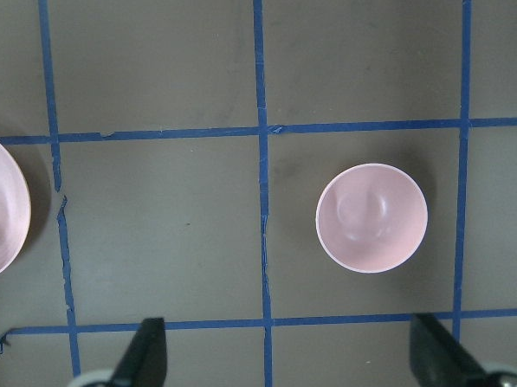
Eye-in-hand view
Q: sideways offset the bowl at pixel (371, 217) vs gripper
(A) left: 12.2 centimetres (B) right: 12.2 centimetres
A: (B) right: 12.2 centimetres
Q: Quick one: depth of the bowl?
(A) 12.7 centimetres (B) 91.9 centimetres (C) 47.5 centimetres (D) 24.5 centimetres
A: (C) 47.5 centimetres
